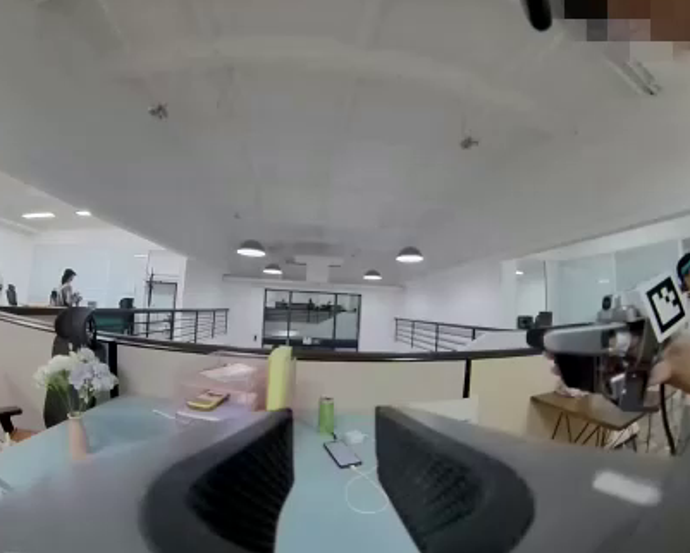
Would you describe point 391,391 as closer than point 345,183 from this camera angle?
Yes

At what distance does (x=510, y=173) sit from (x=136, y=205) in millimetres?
5614

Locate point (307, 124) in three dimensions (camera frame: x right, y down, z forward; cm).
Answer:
(-48.5, -198.8, 310.0)

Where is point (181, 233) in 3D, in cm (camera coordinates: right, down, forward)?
(-318.8, -85.9, 452.1)

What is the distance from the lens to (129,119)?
2376 millimetres

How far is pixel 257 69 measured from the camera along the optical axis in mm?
2236

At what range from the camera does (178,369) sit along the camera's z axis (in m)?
1.042

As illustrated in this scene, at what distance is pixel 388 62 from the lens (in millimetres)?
2176

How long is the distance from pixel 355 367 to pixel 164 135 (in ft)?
13.336

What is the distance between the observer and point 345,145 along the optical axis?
3.465 metres

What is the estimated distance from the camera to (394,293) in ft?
24.606

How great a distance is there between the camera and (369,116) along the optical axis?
2.935 meters

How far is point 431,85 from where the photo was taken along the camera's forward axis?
2385mm

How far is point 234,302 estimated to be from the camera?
758.5 centimetres

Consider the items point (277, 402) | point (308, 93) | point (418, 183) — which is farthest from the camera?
point (418, 183)

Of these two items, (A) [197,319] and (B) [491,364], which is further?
(A) [197,319]

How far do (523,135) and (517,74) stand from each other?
3.281 ft

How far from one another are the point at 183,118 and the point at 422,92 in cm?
299.7

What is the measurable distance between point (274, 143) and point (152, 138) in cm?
179.4

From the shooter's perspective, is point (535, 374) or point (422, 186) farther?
point (422, 186)

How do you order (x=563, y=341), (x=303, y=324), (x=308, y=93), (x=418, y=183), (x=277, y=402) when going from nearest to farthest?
(x=563, y=341) → (x=277, y=402) → (x=308, y=93) → (x=418, y=183) → (x=303, y=324)

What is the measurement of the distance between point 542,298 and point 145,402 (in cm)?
613.3

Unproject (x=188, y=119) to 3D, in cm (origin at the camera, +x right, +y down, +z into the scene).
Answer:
(-206.0, -209.9, 282.1)
